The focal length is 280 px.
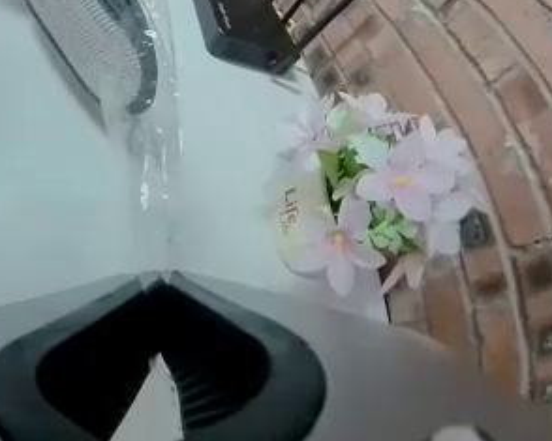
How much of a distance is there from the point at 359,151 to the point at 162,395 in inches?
9.76

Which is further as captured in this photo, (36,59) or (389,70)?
(389,70)

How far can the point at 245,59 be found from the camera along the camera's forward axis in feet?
1.330

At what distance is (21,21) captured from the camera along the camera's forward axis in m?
0.183

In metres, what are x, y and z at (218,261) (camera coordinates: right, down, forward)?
(-0.055, 0.042, 0.289)

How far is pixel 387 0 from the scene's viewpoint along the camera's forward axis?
0.408 metres

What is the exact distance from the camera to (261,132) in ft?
1.284

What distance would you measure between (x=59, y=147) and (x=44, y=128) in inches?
1.02

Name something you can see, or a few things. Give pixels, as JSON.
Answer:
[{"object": "plastic bag", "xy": [153, 154]}]

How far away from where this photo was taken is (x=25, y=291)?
0.165 metres

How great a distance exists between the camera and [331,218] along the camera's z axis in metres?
0.293

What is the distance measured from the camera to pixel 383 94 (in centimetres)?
44.5

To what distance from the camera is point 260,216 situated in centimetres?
34.2

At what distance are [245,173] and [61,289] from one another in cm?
23.7

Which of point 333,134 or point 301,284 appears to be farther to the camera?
point 301,284

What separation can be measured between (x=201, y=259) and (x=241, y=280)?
4.8 cm

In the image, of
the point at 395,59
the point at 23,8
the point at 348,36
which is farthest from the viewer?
the point at 348,36

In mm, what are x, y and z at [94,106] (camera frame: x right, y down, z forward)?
(-183, -114, 234)
